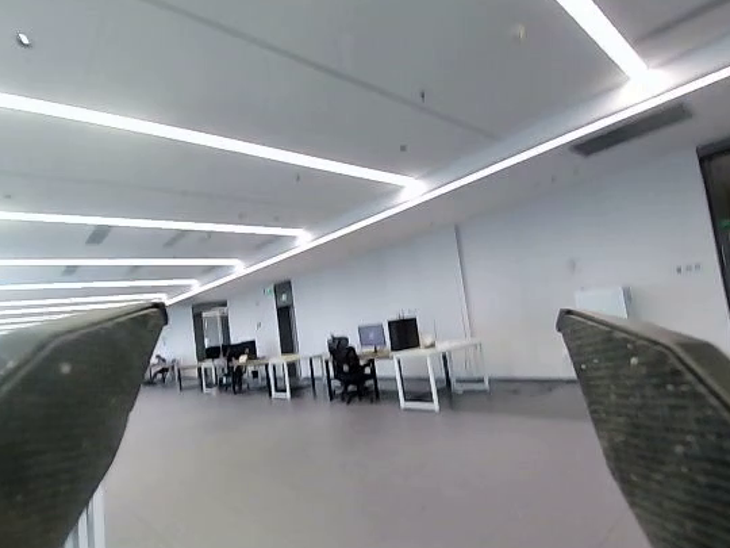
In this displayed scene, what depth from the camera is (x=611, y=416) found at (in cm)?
7.5

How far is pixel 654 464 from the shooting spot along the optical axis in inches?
2.50

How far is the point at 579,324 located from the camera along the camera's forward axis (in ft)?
0.281

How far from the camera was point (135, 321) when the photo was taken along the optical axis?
0.082m

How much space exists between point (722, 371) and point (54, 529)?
10.0cm

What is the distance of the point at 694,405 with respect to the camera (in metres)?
0.057

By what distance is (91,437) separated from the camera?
68 millimetres

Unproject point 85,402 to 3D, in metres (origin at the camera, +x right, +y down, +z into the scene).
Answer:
(-0.045, 0.021, 0.066)

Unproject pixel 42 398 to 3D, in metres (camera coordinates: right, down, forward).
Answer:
(-0.044, 0.017, 0.056)

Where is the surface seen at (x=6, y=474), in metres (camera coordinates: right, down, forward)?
(-0.044, 0.025, 0.050)

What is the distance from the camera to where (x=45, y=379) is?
0.057m

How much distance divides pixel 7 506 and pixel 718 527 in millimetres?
92

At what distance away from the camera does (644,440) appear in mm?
66

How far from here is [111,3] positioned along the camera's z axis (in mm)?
1770
